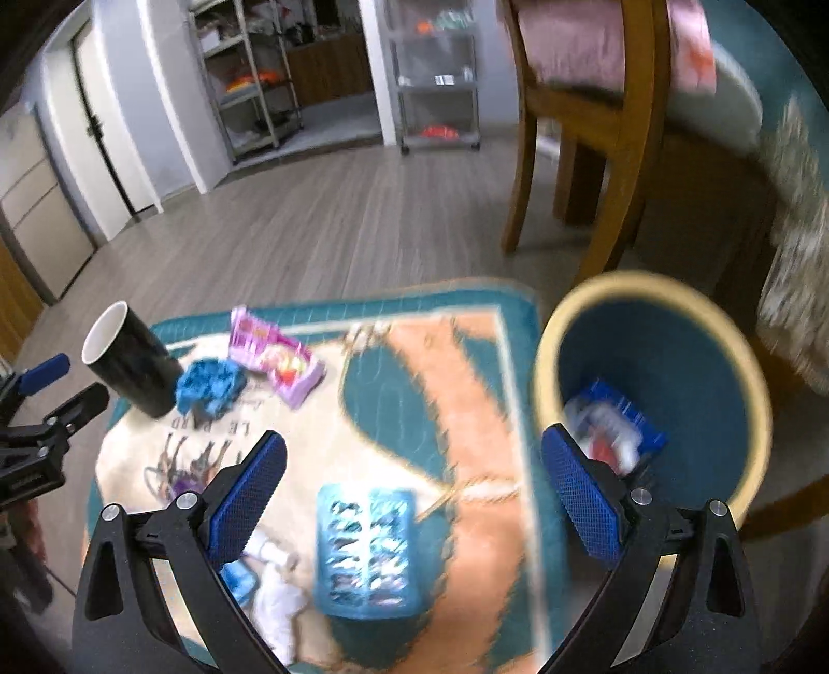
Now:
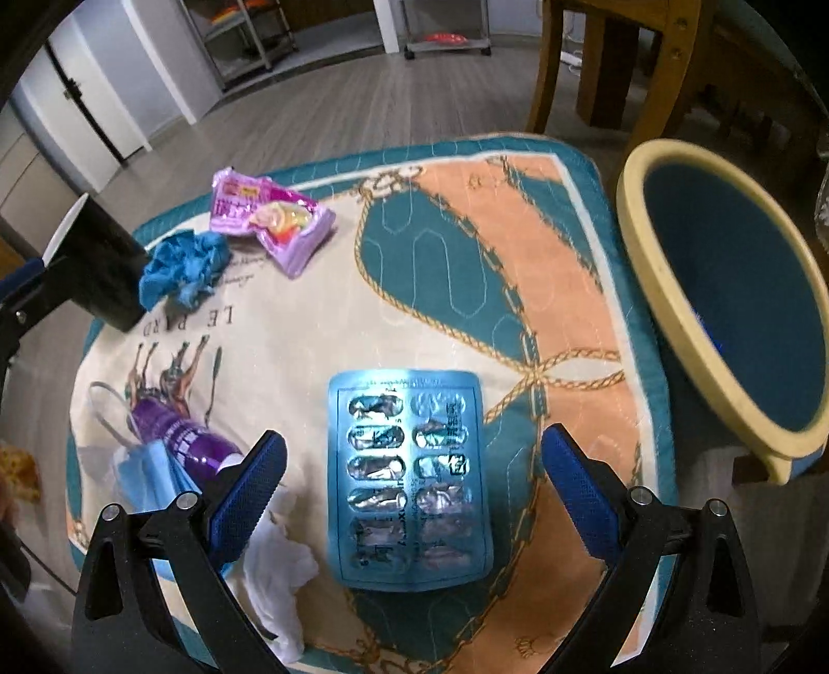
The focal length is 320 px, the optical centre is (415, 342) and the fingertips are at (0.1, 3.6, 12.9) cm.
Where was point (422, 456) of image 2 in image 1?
[374, 540]
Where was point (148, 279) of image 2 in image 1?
[185, 394]
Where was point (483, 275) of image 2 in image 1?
[424, 421]
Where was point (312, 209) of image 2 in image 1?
[308, 356]
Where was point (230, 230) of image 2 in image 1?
[246, 364]
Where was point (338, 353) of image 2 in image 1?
[324, 469]
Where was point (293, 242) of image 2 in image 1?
[294, 385]
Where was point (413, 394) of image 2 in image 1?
[371, 501]
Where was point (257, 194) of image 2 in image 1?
[267, 336]
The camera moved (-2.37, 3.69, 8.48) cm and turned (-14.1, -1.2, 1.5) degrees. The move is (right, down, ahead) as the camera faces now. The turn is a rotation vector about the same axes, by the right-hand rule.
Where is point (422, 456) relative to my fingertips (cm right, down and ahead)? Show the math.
In image 1: (374, 540)
Lens distortion: too large to triangulate
Depth ≈ 12.6 cm
Right of the camera ≈ 0.3 cm
Down from the camera ≈ 4.7 cm
Offset = (right, down, depth) - fingertips = (0.3, 4.7, 12.6) - (0.1, 3.6, 12.9) = (0.2, 1.1, -0.3) cm
Between the fingers? yes
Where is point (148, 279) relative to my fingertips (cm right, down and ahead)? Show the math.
In image 1: (185, 394)
Lens distortion: too large to triangulate
Depth ≈ 15.7 cm
Right of the camera ≈ -18.1 cm
Down from the camera ≈ -4.3 cm
Offset = (right, down, depth) - fingertips = (-18.1, -4.3, 15.7) - (0.1, 3.6, 12.9) = (-18.2, -7.9, 2.8) cm
Between the fingers? no
